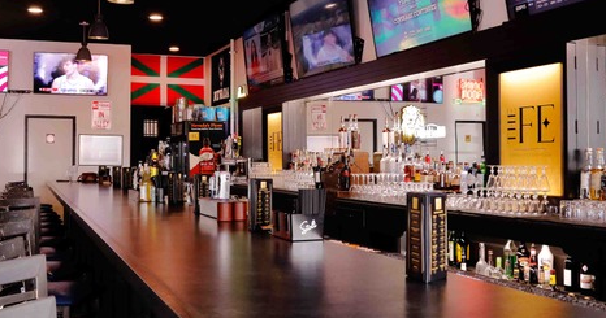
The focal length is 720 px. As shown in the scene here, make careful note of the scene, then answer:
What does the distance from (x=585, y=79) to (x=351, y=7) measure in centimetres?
308

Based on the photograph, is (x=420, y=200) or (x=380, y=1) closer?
(x=420, y=200)

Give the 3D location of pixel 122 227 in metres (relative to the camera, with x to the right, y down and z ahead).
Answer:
(-0.86, 0.33, 3.46)

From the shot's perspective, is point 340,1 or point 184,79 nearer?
point 340,1

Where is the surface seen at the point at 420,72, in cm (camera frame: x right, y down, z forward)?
(103, -76, 618)

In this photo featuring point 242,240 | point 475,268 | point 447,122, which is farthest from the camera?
point 447,122

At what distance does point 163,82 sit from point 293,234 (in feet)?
34.8

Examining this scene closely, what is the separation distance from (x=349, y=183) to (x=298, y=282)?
433 cm

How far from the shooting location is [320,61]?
8.06 metres

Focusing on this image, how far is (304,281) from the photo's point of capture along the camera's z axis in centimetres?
200

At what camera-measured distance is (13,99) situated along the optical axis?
1166 cm

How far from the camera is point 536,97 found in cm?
497

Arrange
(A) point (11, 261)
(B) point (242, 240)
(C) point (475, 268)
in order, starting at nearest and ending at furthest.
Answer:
1. (A) point (11, 261)
2. (B) point (242, 240)
3. (C) point (475, 268)

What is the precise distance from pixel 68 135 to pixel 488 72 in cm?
844

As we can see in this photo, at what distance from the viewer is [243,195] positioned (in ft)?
17.6

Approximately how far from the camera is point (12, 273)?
2.23 metres

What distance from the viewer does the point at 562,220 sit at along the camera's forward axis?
3.85m

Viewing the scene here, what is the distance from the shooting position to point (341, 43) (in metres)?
7.56

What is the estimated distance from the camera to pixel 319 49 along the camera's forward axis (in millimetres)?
8066

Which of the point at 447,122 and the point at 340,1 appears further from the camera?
the point at 447,122

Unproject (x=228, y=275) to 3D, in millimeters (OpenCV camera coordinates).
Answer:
(-215, 337, 2082)

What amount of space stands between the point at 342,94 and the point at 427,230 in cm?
614

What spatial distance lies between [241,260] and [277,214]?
2.24ft
